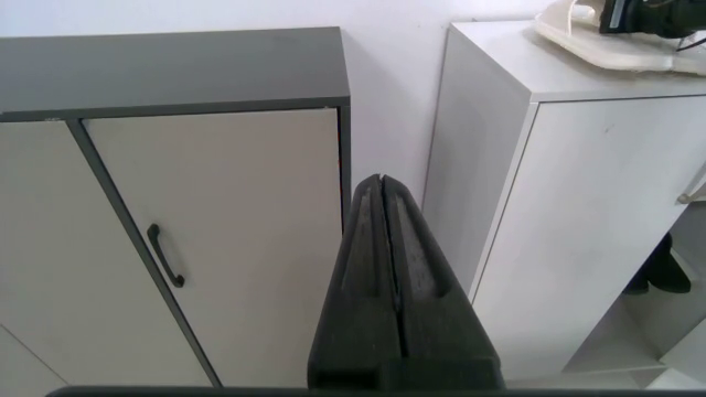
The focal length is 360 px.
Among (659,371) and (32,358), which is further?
(659,371)

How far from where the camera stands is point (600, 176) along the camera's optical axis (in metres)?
0.398

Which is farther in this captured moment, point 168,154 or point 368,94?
point 368,94

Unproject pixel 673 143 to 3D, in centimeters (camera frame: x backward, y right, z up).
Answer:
(-37.8, 34.1, 6.4)

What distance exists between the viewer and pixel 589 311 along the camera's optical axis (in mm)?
570

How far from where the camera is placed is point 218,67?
0.434 meters

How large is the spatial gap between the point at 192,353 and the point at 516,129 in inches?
22.68

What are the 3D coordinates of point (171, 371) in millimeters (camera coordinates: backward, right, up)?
(-611, -309, -286)

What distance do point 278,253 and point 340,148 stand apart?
0.546ft

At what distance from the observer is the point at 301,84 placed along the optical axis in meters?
0.391

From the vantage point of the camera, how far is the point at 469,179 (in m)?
0.484

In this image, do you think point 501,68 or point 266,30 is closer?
point 501,68

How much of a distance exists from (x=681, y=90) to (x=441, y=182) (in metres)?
0.318

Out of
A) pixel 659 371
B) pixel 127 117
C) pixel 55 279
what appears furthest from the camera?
pixel 659 371

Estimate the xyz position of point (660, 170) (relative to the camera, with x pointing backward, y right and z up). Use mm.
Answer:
(-399, 346, 38)

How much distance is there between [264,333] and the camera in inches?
22.10

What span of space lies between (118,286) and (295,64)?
0.368 m

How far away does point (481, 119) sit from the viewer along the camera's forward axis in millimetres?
434

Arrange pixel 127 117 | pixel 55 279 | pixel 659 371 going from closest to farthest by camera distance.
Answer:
pixel 127 117, pixel 55 279, pixel 659 371

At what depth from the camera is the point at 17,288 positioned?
45.8 cm

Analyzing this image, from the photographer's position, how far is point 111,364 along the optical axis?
1.917 ft

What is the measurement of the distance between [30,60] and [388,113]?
505mm

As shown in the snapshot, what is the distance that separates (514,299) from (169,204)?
0.486 metres
